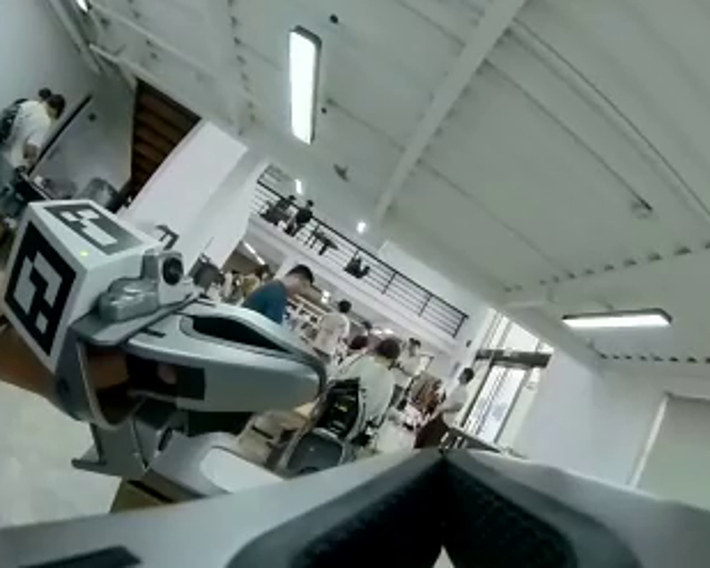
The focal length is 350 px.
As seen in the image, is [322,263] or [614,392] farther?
[322,263]

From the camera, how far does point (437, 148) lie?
2.441 meters

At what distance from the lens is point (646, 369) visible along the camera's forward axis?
10.571 feet

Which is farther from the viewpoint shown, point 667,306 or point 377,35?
point 667,306

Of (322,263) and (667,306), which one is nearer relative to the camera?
(667,306)

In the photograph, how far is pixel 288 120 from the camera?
134.72 inches

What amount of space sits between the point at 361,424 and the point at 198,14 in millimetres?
3503

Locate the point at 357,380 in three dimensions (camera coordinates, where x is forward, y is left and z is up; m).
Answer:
(2.167, -0.002, -0.605)

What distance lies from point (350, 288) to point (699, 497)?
516.5cm

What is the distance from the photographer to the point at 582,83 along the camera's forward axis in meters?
1.281

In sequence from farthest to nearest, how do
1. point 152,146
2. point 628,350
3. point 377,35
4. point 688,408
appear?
point 152,146 > point 628,350 > point 688,408 > point 377,35

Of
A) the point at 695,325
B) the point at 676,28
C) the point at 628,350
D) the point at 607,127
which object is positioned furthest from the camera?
the point at 628,350

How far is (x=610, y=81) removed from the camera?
117.4cm

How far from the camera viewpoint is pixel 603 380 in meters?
3.847

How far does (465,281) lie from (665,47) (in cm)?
323.3

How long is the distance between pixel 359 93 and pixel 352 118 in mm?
343

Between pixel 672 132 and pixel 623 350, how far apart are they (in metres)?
3.399

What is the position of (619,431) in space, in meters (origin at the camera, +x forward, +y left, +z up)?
(3.216, -3.127, -1.850)

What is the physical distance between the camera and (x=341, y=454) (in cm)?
204.1

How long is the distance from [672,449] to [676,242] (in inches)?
106.09

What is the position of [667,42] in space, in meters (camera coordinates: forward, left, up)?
(0.845, -1.155, 1.000)

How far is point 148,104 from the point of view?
4.473 m

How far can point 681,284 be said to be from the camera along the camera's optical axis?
6.174 ft
